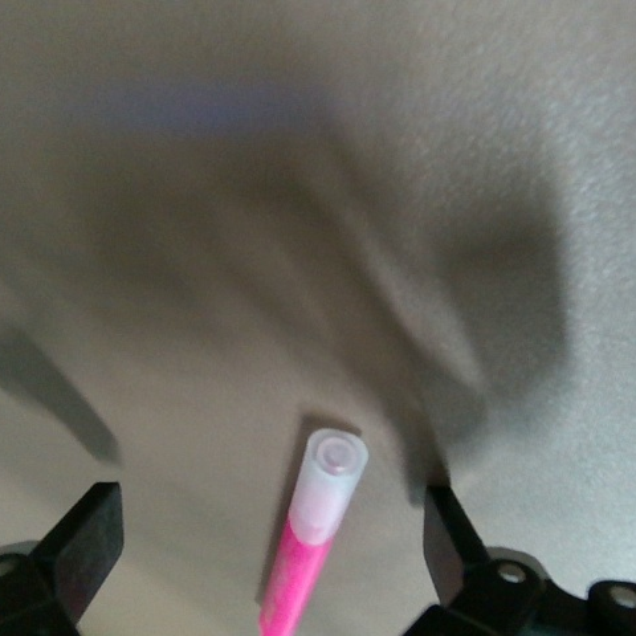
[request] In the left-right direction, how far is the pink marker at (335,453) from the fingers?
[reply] 1.8 cm to the right.
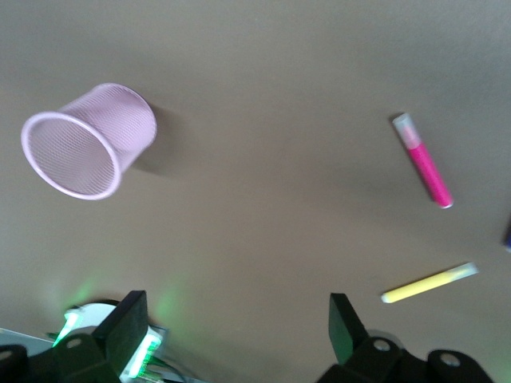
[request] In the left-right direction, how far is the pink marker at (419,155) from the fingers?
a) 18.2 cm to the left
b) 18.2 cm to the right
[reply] b) 18.2 cm to the right
